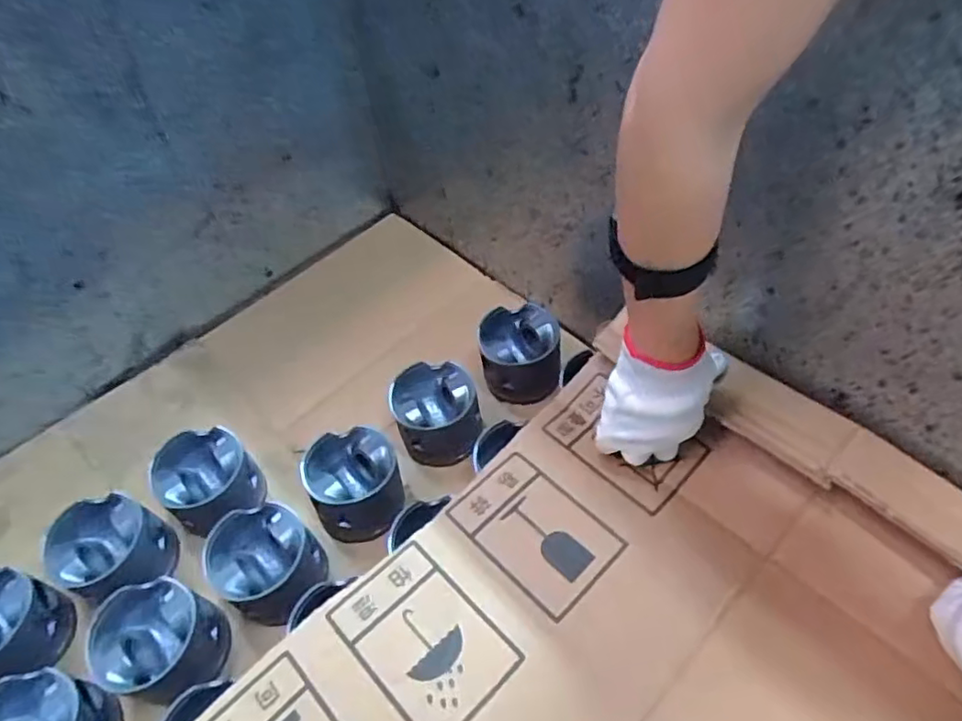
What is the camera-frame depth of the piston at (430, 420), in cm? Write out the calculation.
Edge pixels: (444, 361), (444, 466)
Real size across the view ≈ 11.2 cm
Size in the image = 466 - 361 = 105 px
Focal length ≈ 620 px
Depth = focal length · real size / size in the image = 620 · 11.2 / 105 = 66.1 cm
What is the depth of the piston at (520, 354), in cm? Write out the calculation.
Edge pixels: (526, 303), (526, 405)
Real size across the view ≈ 11.6 cm
Size in the image = 405 - 303 = 102 px
Depth = focal length · real size / size in the image = 620 · 11.6 / 102 = 70.5 cm
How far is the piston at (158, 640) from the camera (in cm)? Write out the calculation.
Edge pixels: (86, 640), (231, 640)
Real size across the view ≈ 12.5 cm
Size in the image = 231 - 86 = 145 px
Depth = focal length · real size / size in the image = 620 · 12.5 / 145 = 53.4 cm
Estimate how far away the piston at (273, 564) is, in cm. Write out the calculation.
Edge pixels: (220, 520), (301, 596)
Real size across the view ≈ 10.4 cm
Size in the image = √((301 - 220)² + (596 - 520)²) = 111 px
Depth = focal length · real size / size in the image = 620 · 10.4 / 111 = 58.1 cm
